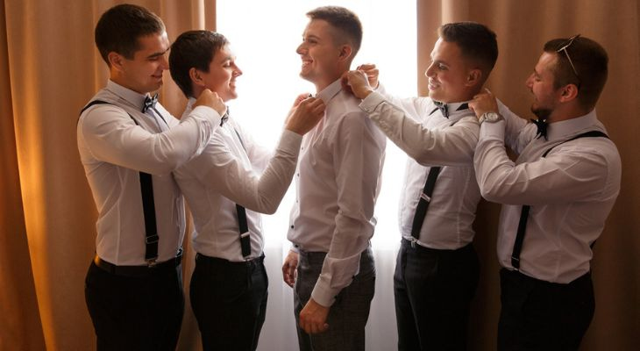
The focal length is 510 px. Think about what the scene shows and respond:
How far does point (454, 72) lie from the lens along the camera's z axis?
212 cm

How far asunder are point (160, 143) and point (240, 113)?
0.94m

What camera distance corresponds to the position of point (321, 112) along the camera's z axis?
74.0 inches

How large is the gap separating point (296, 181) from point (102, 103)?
0.78m

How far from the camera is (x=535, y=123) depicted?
2.02 m

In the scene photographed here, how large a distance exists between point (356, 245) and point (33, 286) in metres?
2.05

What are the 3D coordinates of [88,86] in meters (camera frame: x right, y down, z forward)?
(-1.23, -0.47, 2.69)

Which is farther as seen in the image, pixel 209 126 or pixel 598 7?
pixel 598 7

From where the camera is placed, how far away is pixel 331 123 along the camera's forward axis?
6.02 ft

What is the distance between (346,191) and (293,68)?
1107mm

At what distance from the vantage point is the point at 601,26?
243cm

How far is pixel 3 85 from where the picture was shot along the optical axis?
8.82ft

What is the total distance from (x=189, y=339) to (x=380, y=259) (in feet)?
3.65

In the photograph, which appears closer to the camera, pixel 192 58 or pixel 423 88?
pixel 192 58

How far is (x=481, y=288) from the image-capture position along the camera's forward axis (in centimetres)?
256

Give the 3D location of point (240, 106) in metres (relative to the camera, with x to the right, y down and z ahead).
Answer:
(-0.42, -0.36, 2.67)

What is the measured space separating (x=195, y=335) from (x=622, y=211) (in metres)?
2.26

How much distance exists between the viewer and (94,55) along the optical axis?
265 centimetres

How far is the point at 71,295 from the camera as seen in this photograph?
9.02 feet

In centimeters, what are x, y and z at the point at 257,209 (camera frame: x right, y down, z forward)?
(-23, 13, 188)
